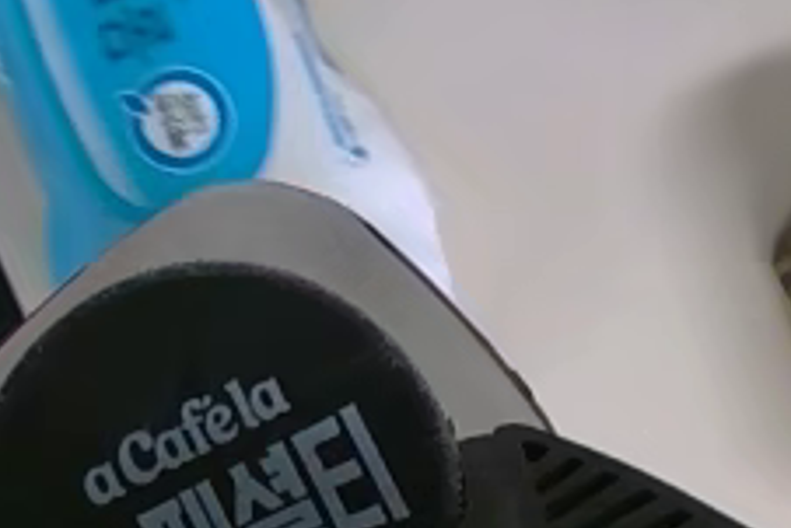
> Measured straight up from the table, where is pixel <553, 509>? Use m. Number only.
0.214
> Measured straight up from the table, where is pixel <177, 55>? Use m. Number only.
0.058
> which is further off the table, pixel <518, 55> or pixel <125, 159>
pixel <125, 159>
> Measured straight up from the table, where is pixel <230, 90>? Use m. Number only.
0.057
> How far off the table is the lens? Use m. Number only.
0.321
